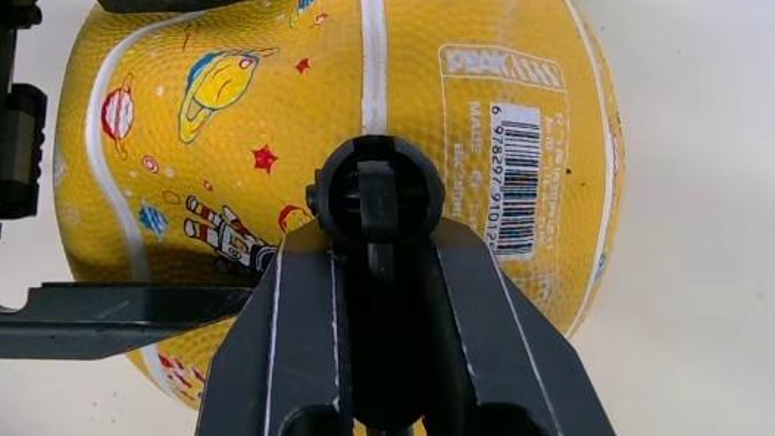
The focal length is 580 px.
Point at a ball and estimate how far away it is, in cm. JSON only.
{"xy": [422, 30], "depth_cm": 11.1}
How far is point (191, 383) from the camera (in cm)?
14.0
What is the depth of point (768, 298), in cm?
24.0
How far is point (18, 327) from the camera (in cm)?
11.6
